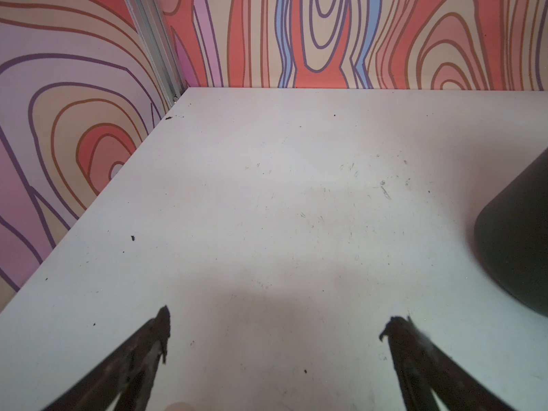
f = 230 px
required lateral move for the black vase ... Right
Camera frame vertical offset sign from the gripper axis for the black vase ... Up
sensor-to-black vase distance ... 130 mm
